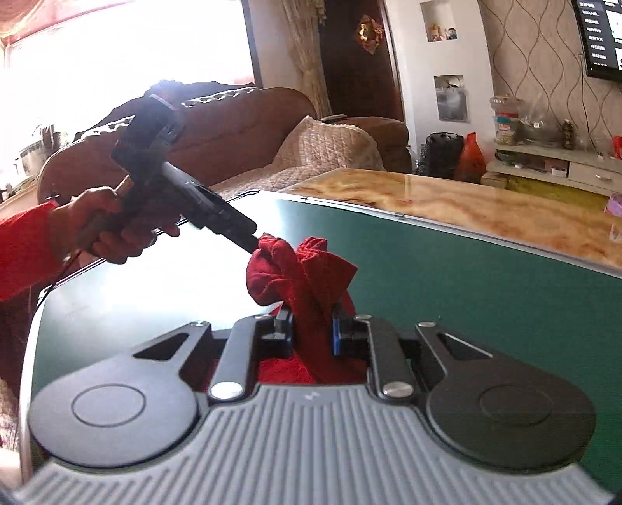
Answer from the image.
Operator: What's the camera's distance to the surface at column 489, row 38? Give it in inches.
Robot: About 53.7 inches.
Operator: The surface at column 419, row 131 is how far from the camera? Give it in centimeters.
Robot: Estimated at 212.6 centimeters.
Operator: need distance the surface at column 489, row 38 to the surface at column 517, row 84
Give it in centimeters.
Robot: Best guess: 38.8 centimeters.
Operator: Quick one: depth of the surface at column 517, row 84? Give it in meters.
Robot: Somewhere near 1.387 meters.
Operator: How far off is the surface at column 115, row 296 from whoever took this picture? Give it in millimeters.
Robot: 385 millimeters, roughly.
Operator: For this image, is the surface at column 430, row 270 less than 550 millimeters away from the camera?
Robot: Yep
